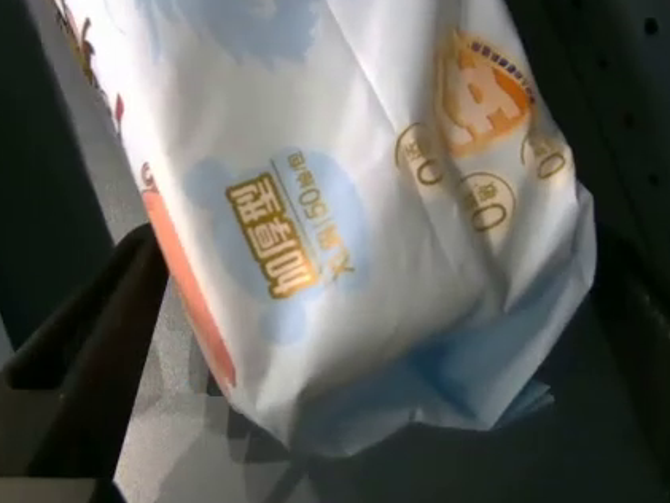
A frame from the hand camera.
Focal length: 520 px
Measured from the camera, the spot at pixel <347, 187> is 0.071m away.
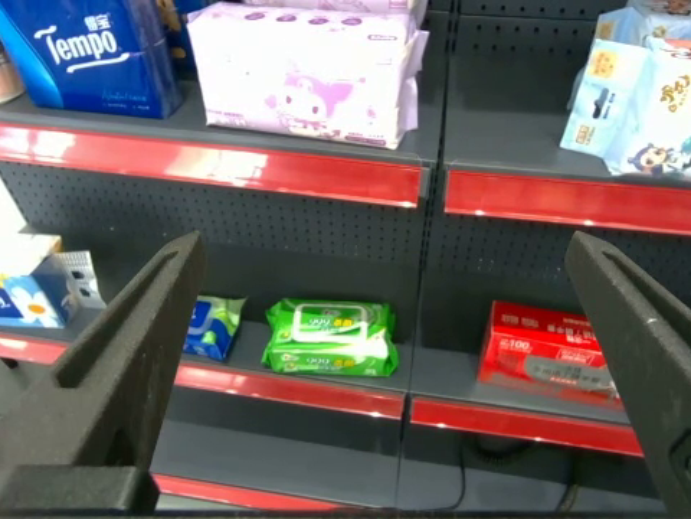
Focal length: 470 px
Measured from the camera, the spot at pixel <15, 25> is 0.462m away.
